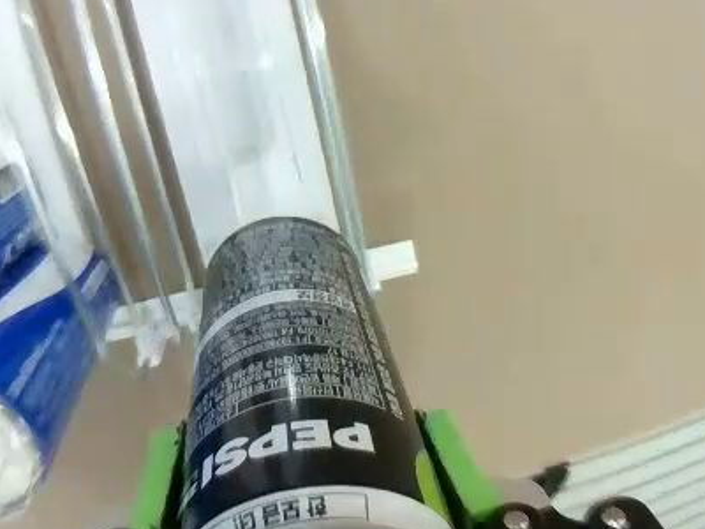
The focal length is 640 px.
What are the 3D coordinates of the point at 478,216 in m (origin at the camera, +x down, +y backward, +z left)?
(-0.023, -0.309, -0.062)

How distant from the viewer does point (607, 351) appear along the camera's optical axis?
35.1 cm

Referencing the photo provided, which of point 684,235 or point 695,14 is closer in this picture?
point 695,14

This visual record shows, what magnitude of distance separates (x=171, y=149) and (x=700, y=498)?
2.149 ft

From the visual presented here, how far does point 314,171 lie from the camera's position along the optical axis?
0.922 feet

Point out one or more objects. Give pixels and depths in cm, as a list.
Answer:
- black Pepsi can (288, 381): 12.5 cm

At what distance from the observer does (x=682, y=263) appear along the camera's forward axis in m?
0.337

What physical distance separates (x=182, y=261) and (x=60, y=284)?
6.9 centimetres

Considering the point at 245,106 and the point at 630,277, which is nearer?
the point at 245,106

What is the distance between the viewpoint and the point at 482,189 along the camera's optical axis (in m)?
0.304

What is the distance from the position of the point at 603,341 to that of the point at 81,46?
0.310 meters

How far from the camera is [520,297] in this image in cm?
32.9

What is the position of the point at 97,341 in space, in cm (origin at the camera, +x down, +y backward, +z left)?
(3.2, -24.8, 10.4)

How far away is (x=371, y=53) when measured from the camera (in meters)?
0.272

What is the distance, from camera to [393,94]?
0.281 metres

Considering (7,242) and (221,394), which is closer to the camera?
(221,394)

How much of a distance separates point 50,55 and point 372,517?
241 mm

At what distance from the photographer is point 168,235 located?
28.6 cm
